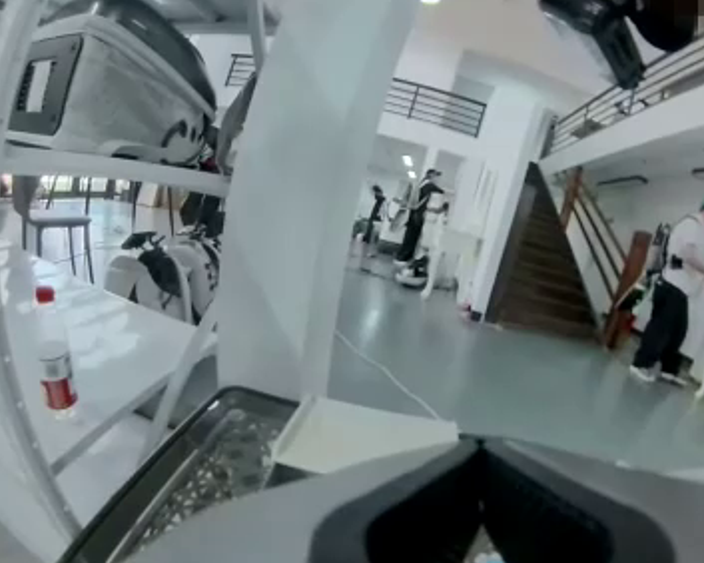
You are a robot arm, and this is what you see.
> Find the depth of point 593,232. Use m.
3.135
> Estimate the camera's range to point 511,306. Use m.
2.558
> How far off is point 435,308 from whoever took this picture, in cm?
263.9
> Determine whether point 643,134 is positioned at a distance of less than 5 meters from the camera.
yes
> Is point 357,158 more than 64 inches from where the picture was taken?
no
